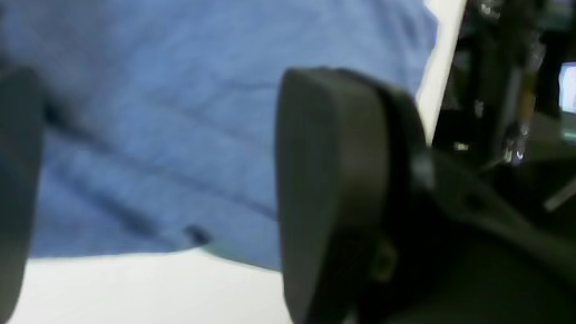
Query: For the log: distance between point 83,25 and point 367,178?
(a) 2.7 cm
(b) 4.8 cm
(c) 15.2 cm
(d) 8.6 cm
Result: (c) 15.2 cm
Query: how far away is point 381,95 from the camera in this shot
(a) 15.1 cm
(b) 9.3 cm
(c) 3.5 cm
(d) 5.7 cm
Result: (b) 9.3 cm
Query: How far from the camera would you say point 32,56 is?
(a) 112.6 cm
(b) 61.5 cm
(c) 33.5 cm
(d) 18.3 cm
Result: (d) 18.3 cm
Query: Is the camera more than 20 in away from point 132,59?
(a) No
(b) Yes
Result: (a) No
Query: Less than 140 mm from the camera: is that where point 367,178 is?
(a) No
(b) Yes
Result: (b) Yes
